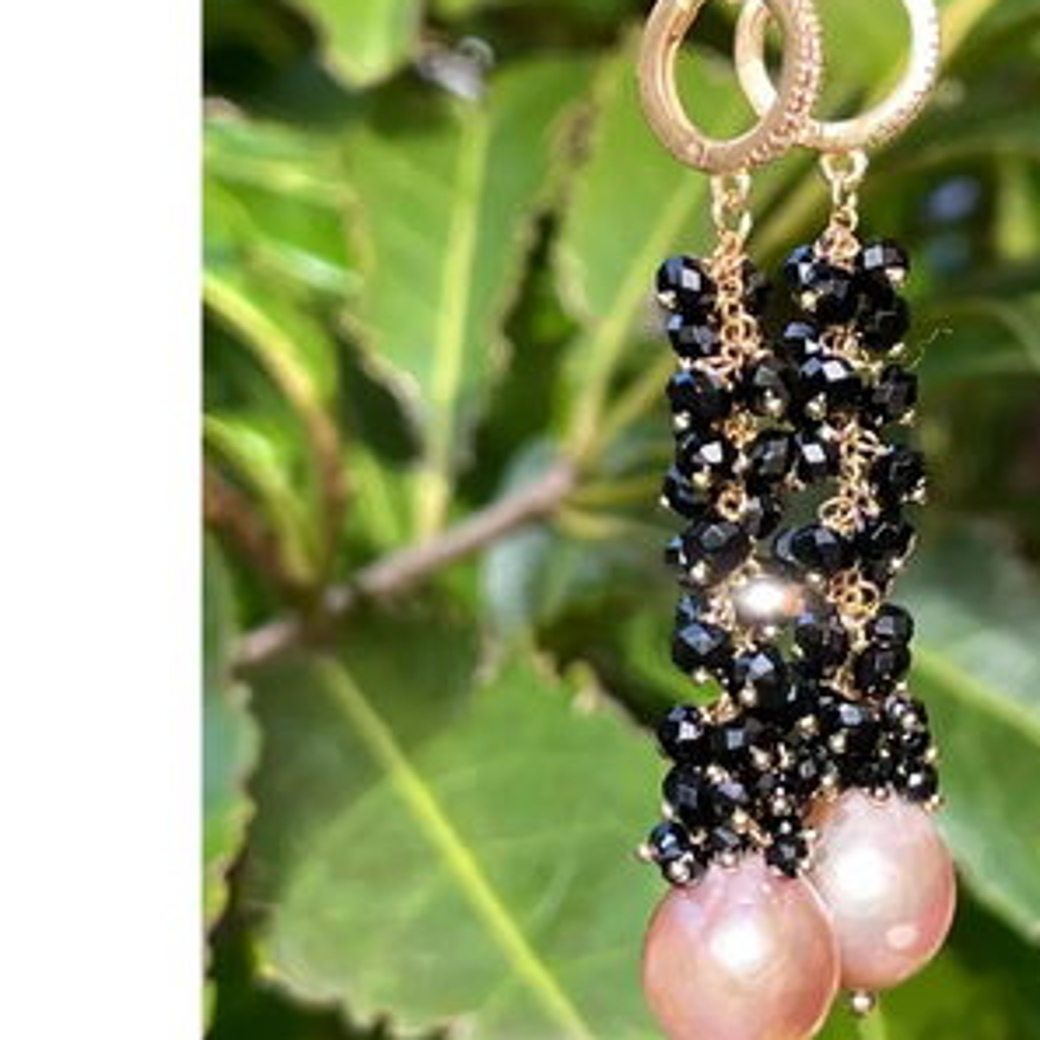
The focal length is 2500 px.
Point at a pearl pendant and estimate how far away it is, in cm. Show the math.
Position in the image: (884, 887)
Opposite edges: (863, 793), (894, 985)
Size in the image = sqrt((894 - 863)^2 + (985 - 793)^2) = 194 px
True size ≈ 1.2 cm
Depth = focal length * true size / size in the image = 2500 * 1.2 / 194 = 15.5 cm
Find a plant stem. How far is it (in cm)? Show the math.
Position in the image: (411, 565)
Opposite edges: (232, 660), (572, 477)
Size in the image = sqrt((572 - 232)^2 + (660 - 477)^2) = 386 px
True size ≈ 3.0 cm
Depth = focal length * true size / size in the image = 2500 * 3.0 / 386 = 19.4 cm
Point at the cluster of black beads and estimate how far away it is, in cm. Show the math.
Position in the image: (719, 607)
Opposite edges: (691, 257), (733, 859)
Size in the image = sqrt((733 - 691)^2 + (859 - 257)^2) = 603 px
True size ≈ 3.6 cm
Depth = focal length * true size / size in the image = 2500 * 3.6 / 603 = 14.9 cm
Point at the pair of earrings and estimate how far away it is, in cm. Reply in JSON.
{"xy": [789, 597], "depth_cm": 15.2}
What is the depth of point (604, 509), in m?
0.195
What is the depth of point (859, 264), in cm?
15.1
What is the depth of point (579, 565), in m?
0.213
